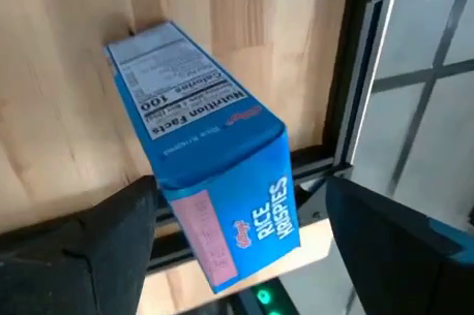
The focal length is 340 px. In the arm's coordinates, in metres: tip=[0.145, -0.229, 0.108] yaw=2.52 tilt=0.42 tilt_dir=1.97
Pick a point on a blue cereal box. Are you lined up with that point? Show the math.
Blue cereal box: at (199, 144)
Where the gripper would land: (247, 190)
Offset right in the image: about -0.012 m
Offset up in the image: about 0.015 m
Image right, in the arm's axes = (cos(yaw), sin(yaw)) = (cos(2.52), sin(2.52)) = (-0.813, 0.582)
Image up, in the arm's axes = (-sin(yaw), cos(yaw)) = (-0.582, -0.813)
Move = offset right * image right + offset up * image up = -0.012 * (-0.813, 0.582) + 0.015 * (-0.582, -0.813) = (0.001, -0.019) m
New position = tip + move = (0.145, -0.229) + (0.001, -0.019) = (0.146, -0.248) m
Length of the move = sqrt(0.001^2 + (-0.019)^2) = 0.019 m
Lined up (within 0.02 m)? 0.019 < 0.02, so yes
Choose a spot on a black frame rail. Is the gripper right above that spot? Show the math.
Black frame rail: at (364, 70)
Where the gripper would land: (247, 190)
Offset right in the image: about 0.145 m
Offset up in the image: about -0.019 m, after correcting for the viewing angle (in raw pixels, the point is above the landing spot)
Image right, in the arm's axes = (cos(yaw), sin(yaw)) = (cos(2.52), sin(2.52)) = (-0.813, 0.582)
Image up, in the arm's axes = (-sin(yaw), cos(yaw)) = (-0.582, -0.813)
Move = offset right * image right + offset up * image up = 0.145 * (-0.813, 0.582) + (-0.019) * (-0.582, -0.813) = (-0.107, 0.100) m
New position = tip + move = (0.145, -0.229) + (-0.107, 0.100) = (0.038, -0.129) m
Length of the move = sqrt((-0.107)^2 + 0.100^2) = 0.146 m
Lined up (within 0.02 m)? 0.146 >= 0.02, so no
